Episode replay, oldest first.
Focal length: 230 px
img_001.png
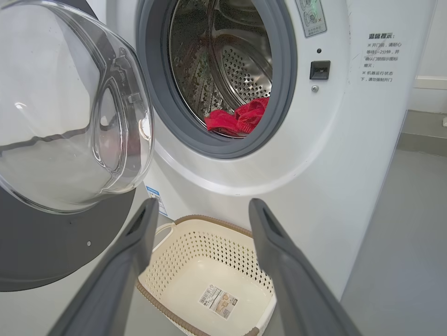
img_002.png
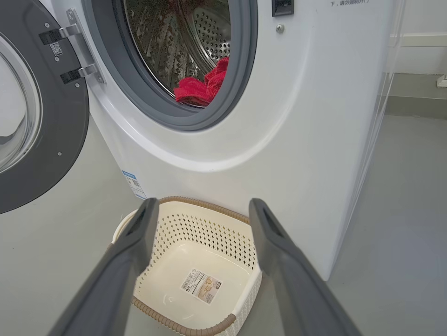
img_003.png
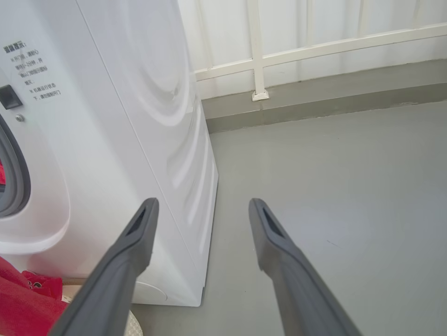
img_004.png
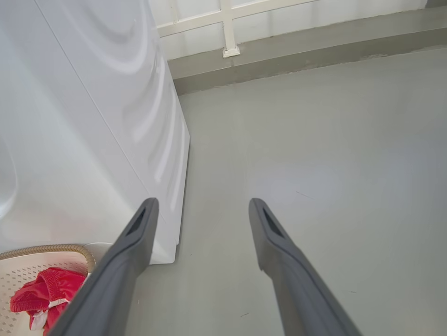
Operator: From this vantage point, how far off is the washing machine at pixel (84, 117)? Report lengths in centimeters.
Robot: approximately 23.1 centimeters
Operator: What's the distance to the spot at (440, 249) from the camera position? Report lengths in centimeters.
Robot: approximately 43.0 centimeters
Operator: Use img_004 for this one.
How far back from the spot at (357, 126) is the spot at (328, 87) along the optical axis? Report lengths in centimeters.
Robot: approximately 17.5 centimeters
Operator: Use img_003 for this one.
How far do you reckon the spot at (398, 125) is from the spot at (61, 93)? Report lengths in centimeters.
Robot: approximately 103.3 centimeters
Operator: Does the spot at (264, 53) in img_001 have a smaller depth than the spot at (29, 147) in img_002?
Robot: no
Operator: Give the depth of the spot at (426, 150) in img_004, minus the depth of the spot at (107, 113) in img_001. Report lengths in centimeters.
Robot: 30.0 centimeters
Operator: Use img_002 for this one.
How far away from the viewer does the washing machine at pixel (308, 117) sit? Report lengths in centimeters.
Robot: approximately 27.9 centimeters
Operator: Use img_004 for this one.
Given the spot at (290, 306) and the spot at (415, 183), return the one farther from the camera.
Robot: the spot at (415, 183)
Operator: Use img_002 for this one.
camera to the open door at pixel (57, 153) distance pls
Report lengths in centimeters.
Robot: approximately 46.1 centimeters
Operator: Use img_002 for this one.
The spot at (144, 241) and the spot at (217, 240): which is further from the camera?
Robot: the spot at (217, 240)
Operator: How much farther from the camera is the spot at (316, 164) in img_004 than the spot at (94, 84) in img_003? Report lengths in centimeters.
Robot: 42.2 centimeters
